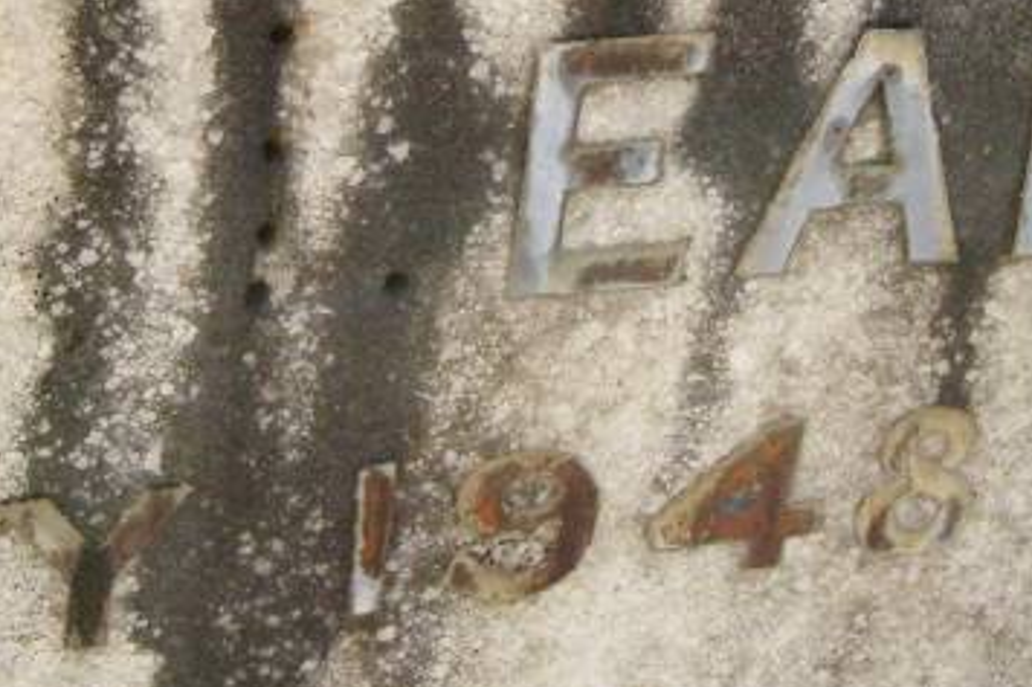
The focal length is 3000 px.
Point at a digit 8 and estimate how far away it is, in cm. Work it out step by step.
Location: (920, 482)
Opposite edges: (888, 549), (952, 410)
Size in pixels = sqrt((952 - 888)^2 + (549 - 410)^2) = 153 px
Physical size: about 2.5 cm
Distance = focal length * physical size / size in pixels = 3000 * 2.5 / 153 = 49.0 cm
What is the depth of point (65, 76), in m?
0.417
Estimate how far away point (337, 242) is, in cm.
44.0
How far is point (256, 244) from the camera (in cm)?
43.7
